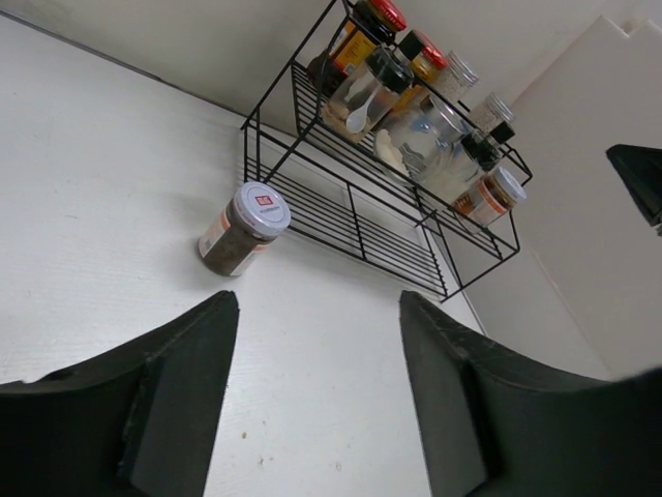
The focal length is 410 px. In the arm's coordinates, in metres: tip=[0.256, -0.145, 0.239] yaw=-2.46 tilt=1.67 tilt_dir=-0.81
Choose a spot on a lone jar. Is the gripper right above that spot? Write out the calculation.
Lone jar: pixel (243, 228)
Where the gripper would land: (113, 472)
Error right in the image ≈ 0.022 m
Error up in the image ≈ 0.205 m
Image right, in the arm's axes = (cos(yaw), sin(yaw)) = (cos(-2.46), sin(-2.46)) = (-0.777, -0.630)
Image up, in the arm's axes = (-sin(yaw), cos(yaw)) = (0.630, -0.777)
Move = error right · image right + error up · image up = 0.022 · (-0.777, -0.630) + 0.205 · (0.630, -0.777) = (0.112, -0.173) m
Goal = tip + move = (0.256, -0.145) + (0.112, -0.173) = (0.368, -0.318) m
Distance to move = √(0.112² + (-0.173)²) = 0.206 m
Lined up (within 0.02 m)? 0.206 ≥ 0.02, so no
